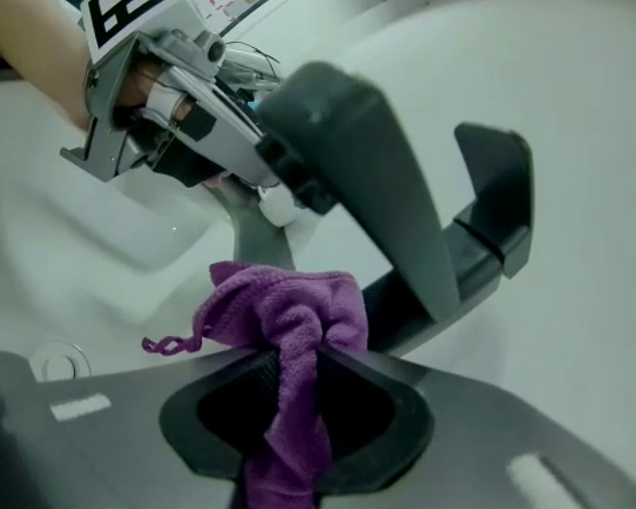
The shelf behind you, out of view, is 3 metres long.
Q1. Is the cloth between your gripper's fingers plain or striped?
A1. Plain

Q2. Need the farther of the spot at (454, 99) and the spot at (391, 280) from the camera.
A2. spot at (454, 99)

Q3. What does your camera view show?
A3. A purple cloth with a loop is held between dark gripper fingers over a smooth white surface, with another hand-held gripper device nearby.

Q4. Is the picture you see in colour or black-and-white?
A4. Colour

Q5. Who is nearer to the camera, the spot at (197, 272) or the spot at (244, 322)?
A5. spot at (244, 322)

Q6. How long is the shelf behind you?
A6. 3 metres long

